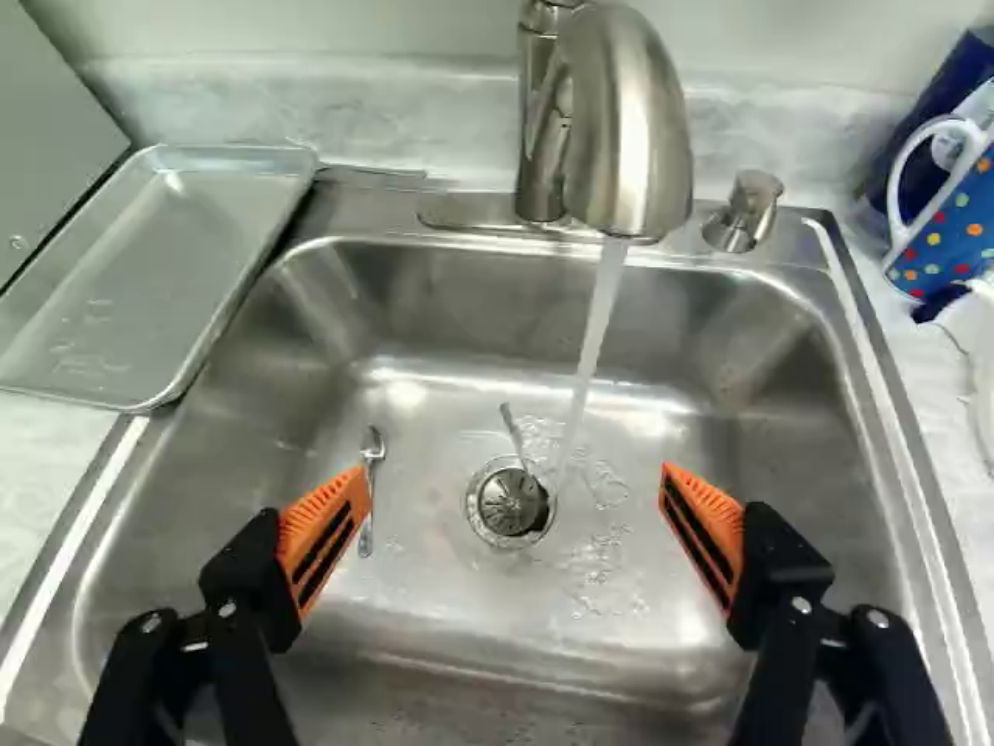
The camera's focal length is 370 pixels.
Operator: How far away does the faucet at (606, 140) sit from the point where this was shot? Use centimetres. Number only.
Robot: 13.9
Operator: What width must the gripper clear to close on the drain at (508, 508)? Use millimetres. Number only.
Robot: 110
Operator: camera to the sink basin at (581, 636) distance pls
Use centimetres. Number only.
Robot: 40.4
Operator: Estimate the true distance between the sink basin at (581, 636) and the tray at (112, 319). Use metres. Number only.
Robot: 0.565
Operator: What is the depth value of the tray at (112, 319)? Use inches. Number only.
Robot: 13.3
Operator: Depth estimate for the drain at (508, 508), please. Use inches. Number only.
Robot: 18.6
